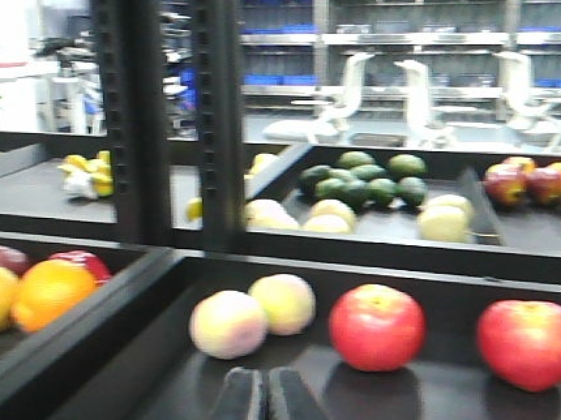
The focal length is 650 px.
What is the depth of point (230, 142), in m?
0.845
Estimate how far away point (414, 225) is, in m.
1.198
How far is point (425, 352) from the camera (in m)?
0.751
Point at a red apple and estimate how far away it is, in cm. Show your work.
Pixel: (531, 341)
Edge pixels: (530, 301), (530, 390)
Apparent size = 390 - 301 = 89 px
Actual size ≈ 9.0 cm
Distance from the camera = focal length * actual size / apparent size = 650 * 9.0 / 89 = 65.7 cm
